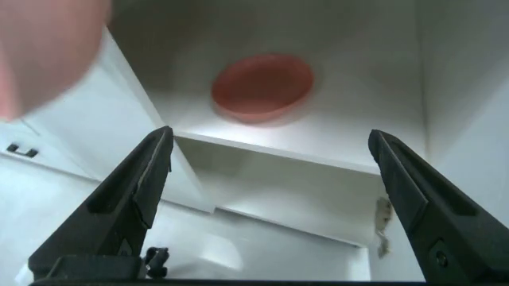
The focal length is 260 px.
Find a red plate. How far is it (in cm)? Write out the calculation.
Location: (262, 86)
Endpoints: (215, 103), (312, 71)
Size in pixels = sqrt((312 - 215)^2 + (103 - 71)^2) = 102 px
True size ≈ 16.7 cm
Depth = focal length * true size / size in pixels = 260 * 16.7 / 102 = 42.6 cm
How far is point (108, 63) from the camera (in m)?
0.290
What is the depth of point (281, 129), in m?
0.400
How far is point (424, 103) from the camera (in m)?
0.374
